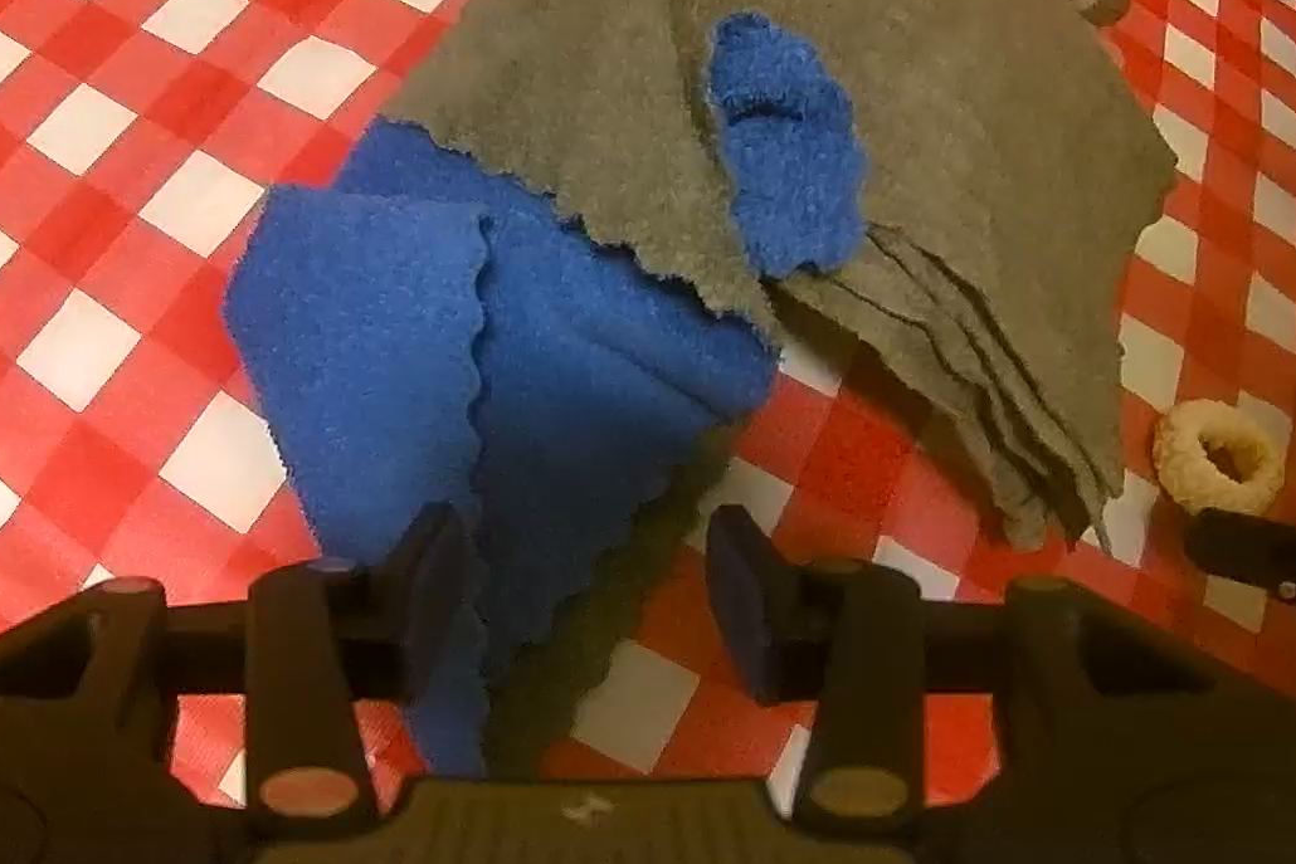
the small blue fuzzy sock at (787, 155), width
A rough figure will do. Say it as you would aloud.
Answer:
three centimetres
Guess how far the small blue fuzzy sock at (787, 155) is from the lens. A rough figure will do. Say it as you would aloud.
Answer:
twenty centimetres
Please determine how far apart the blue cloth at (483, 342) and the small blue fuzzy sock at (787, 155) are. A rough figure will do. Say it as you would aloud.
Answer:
eight centimetres
